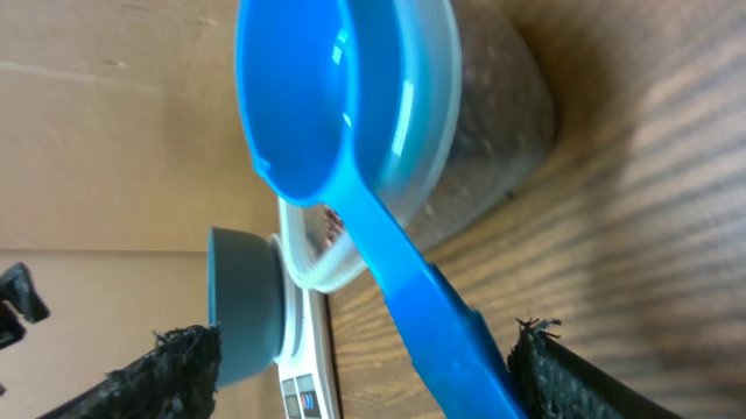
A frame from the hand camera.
I want to know the distance between the gripper fingertips and the blue scoop. Tell me briefly.
The fingertips are 13.5 cm from the blue scoop.
